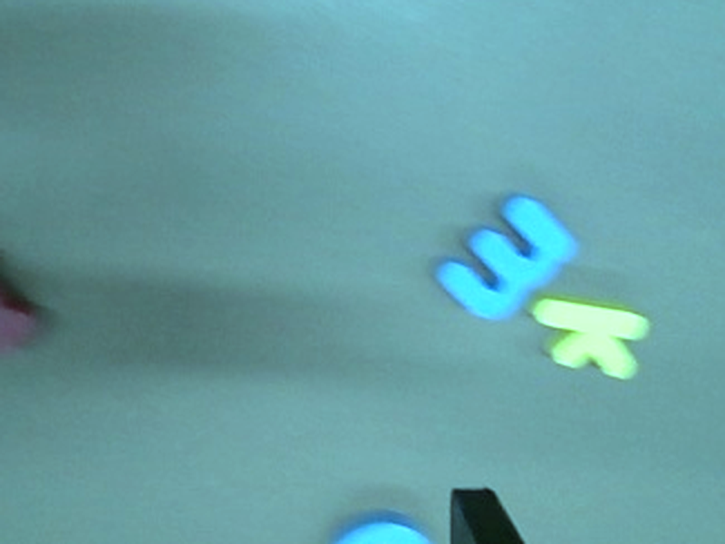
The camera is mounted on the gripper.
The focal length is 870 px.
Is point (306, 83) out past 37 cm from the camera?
No

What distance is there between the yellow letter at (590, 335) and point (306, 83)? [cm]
11.0 cm

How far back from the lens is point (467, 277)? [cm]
25.6 cm

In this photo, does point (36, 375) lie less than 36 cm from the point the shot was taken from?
Yes

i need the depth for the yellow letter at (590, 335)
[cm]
26.4 cm

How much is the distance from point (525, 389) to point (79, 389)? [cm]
13.6 cm

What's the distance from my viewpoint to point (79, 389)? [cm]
25.4 cm

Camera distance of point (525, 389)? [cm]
27.8 cm

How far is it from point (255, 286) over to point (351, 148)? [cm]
4.9 cm

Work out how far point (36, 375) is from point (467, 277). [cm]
12.9 cm

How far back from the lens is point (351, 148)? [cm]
24.7 cm

